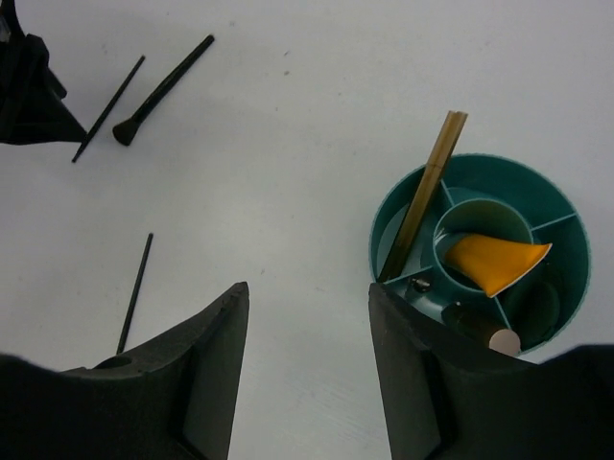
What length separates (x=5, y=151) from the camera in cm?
49.5

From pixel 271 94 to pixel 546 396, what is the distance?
438 millimetres

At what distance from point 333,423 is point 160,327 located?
201mm

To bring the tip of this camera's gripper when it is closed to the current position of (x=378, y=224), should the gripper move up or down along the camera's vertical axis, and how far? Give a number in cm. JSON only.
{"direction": "up", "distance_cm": 3.0}

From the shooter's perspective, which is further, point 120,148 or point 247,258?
point 120,148

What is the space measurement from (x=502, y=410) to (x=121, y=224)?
0.458 meters

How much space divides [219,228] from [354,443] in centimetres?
24.9

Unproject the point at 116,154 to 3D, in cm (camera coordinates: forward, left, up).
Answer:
(45.8, 23.9, 9.5)

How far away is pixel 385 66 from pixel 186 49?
252 millimetres

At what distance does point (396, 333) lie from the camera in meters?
0.095

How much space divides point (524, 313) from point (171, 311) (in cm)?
32.9

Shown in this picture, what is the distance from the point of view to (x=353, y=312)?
1.187 feet

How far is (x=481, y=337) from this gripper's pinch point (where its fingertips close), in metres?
0.162

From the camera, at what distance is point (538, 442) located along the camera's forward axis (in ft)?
0.140

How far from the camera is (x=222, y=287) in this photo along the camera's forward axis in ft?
1.291

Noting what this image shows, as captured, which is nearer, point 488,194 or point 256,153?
point 488,194

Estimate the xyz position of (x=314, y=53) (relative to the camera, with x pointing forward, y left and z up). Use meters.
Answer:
(0.436, -0.003, 0.209)

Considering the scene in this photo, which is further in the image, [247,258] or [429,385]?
[247,258]

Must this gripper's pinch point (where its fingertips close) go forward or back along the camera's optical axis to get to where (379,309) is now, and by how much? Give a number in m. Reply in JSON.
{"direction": "back", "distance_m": 0.030}

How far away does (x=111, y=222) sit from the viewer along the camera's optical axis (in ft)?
1.436

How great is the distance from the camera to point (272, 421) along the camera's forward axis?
0.353 metres

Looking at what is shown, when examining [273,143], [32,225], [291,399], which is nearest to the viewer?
[291,399]

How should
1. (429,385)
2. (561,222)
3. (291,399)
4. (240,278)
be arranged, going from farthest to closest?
(240,278) > (291,399) > (561,222) > (429,385)

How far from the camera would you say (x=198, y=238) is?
41.2cm

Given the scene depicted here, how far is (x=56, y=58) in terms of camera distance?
1.690 feet

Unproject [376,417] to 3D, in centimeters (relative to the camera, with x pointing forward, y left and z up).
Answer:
(33.7, -5.8, -16.6)

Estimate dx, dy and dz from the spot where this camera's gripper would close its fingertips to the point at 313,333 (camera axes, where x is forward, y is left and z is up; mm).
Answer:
(216, -3, -74)
